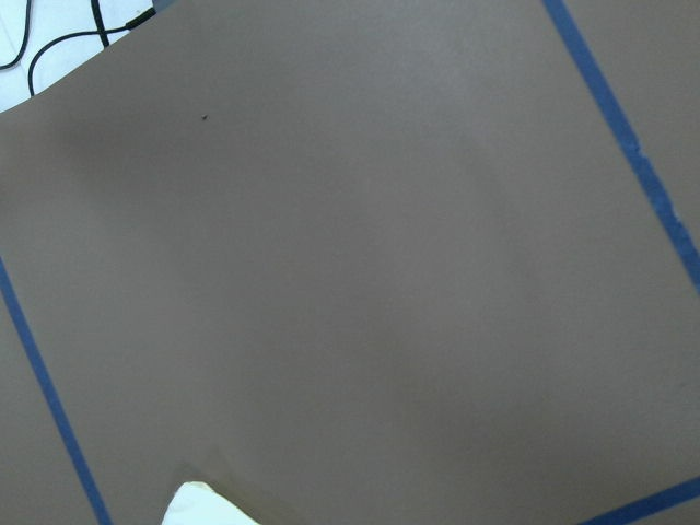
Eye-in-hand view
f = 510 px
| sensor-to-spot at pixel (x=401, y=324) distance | 30 centimeters |
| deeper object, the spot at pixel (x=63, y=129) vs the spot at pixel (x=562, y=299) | The spot at pixel (x=63, y=129) |
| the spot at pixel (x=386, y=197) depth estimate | 31 centimeters |
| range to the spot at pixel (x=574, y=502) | 28 centimeters |
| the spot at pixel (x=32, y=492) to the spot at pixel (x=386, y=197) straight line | 32 centimeters |
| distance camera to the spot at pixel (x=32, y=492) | 35 centimeters |
